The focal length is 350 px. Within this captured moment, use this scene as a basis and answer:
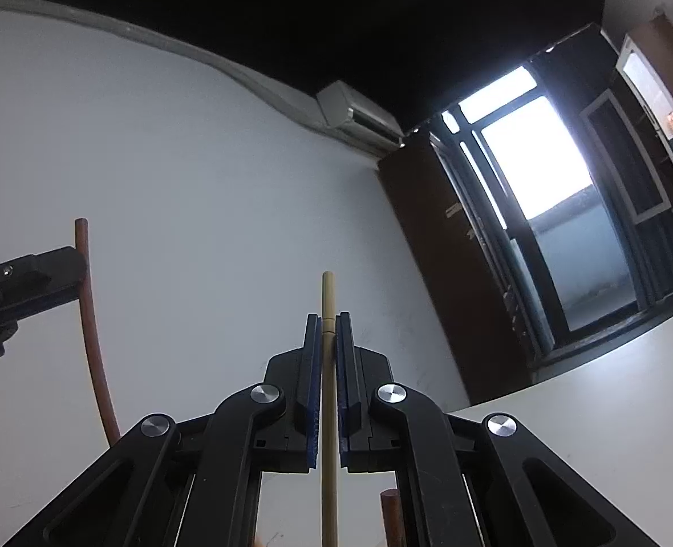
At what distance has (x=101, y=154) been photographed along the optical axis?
0.784 meters

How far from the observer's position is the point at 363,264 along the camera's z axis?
166.3 centimetres

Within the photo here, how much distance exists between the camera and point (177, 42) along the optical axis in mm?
1164

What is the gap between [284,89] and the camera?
5.782 ft

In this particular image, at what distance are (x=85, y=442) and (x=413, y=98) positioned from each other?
2.936m

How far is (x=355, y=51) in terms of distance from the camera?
75.90 inches

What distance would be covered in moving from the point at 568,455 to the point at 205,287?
0.916m

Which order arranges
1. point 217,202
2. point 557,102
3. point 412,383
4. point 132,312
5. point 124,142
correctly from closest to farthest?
point 132,312 → point 124,142 → point 217,202 → point 412,383 → point 557,102

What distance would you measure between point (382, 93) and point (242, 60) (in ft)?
4.024

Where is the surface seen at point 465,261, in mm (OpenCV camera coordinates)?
(769, -63, 2001)

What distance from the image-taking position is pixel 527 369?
1868mm

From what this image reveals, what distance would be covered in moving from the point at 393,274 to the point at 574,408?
56.77 inches

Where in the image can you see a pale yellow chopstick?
(328, 292)

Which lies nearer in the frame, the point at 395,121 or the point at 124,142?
the point at 124,142

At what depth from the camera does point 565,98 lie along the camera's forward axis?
2170 millimetres

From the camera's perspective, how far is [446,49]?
2.082m

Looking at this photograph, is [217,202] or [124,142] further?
[217,202]

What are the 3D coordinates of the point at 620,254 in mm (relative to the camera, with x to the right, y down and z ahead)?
(2374, -101, 2233)
